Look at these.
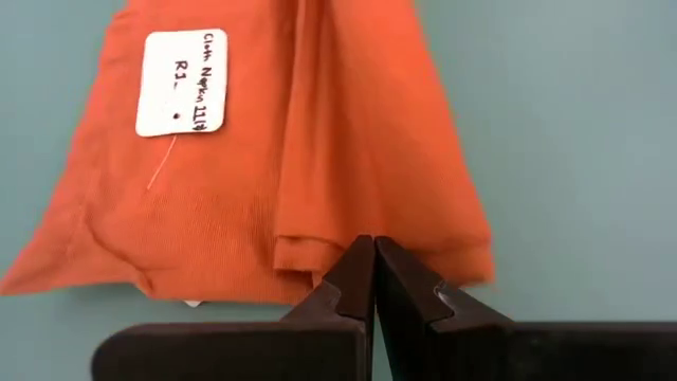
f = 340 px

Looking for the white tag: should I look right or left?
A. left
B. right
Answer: A
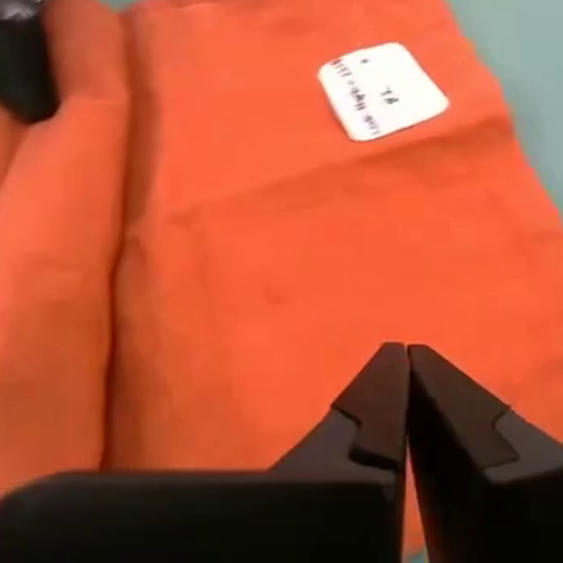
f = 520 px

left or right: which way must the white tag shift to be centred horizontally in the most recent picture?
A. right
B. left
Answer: B
